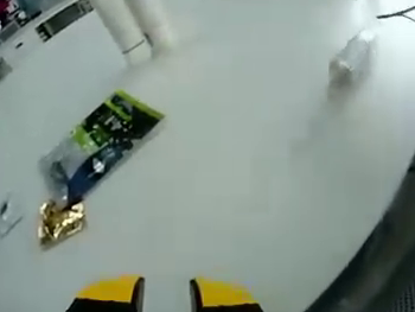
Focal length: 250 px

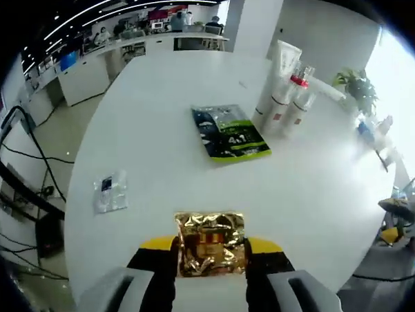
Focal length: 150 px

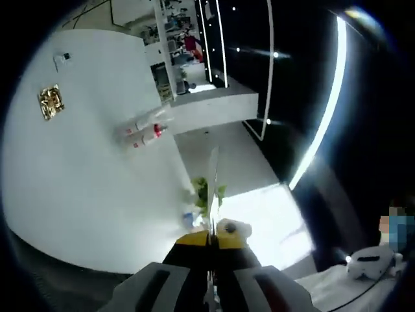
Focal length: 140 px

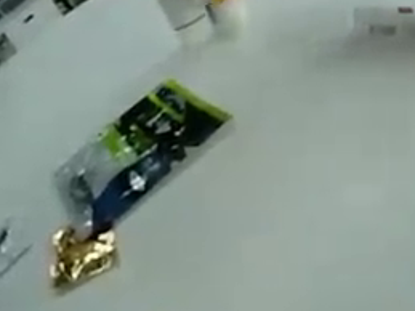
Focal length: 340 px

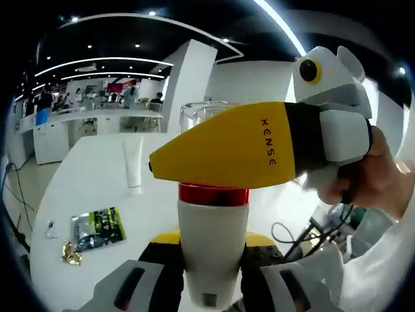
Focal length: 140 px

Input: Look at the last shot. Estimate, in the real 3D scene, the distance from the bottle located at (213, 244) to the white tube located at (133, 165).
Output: 34.9 cm
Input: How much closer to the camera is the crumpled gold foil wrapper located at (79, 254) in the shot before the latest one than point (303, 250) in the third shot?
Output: 168.0 cm
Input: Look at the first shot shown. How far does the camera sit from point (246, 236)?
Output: 17.8 cm
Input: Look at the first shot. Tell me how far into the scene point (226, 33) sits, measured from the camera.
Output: 37.6 cm
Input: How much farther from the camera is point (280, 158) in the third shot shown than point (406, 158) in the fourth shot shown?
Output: 292.1 cm
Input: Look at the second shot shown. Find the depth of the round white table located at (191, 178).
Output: 20.9 cm
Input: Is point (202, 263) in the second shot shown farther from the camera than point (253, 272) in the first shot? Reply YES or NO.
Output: NO
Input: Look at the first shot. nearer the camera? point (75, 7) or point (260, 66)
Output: Point (260, 66)
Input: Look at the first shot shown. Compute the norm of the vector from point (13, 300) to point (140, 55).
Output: 38.9 cm
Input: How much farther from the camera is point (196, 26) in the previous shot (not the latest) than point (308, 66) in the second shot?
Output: 19.7 cm
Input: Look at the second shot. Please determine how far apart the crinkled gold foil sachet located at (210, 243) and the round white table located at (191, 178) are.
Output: 11.3 cm
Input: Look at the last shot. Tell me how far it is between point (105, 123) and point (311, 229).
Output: 294.7 cm
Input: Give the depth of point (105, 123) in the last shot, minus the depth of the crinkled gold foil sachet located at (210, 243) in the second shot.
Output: 147.9 cm
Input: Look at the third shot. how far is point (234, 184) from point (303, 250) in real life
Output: 203.3 cm
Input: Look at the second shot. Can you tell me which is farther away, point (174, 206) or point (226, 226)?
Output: Point (174, 206)
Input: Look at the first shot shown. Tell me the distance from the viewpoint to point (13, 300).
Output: 17.3 cm
